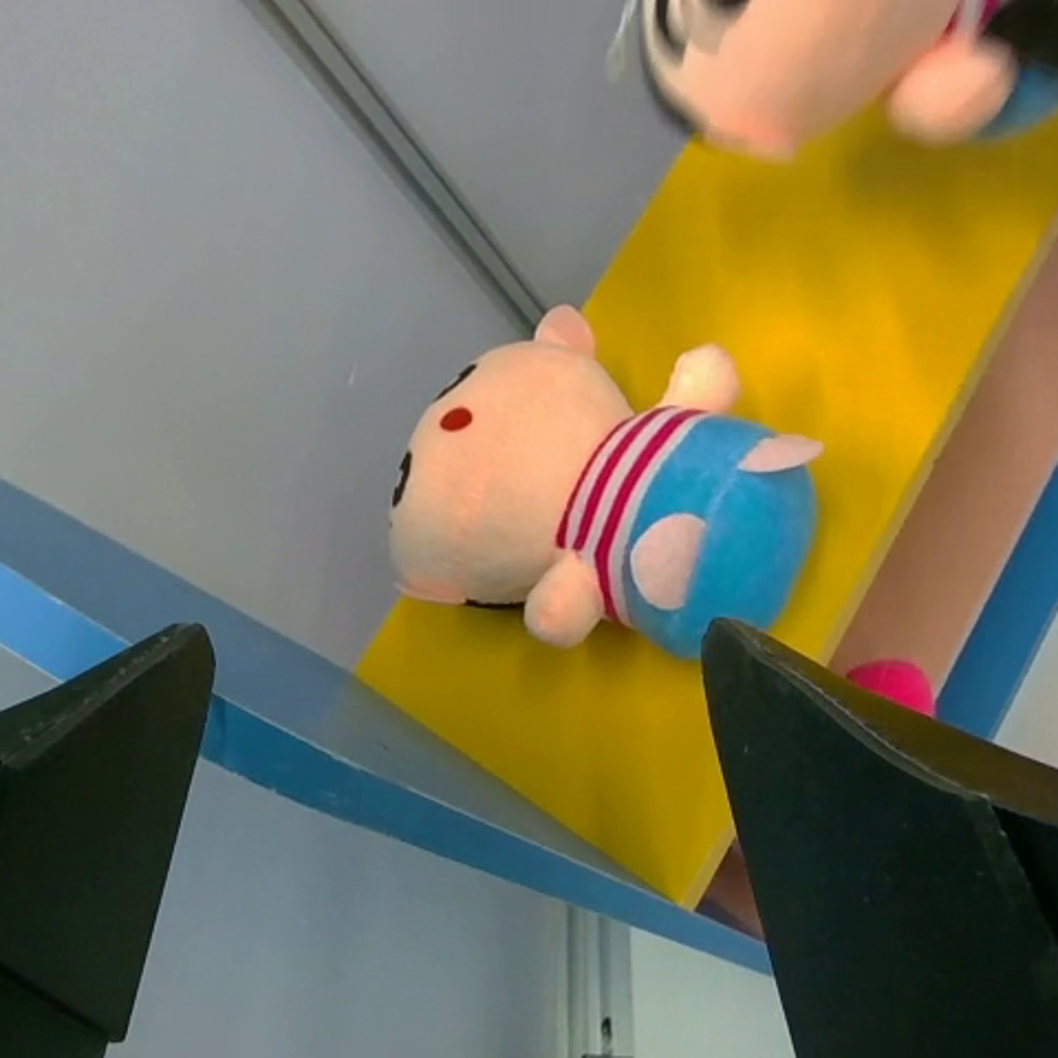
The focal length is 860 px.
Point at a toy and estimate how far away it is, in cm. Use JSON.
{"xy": [560, 505], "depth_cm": 31.1}
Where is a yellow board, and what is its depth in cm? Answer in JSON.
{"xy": [856, 274], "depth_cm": 36.9}
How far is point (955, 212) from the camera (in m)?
0.356
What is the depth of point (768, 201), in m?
0.420
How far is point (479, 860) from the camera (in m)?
0.214
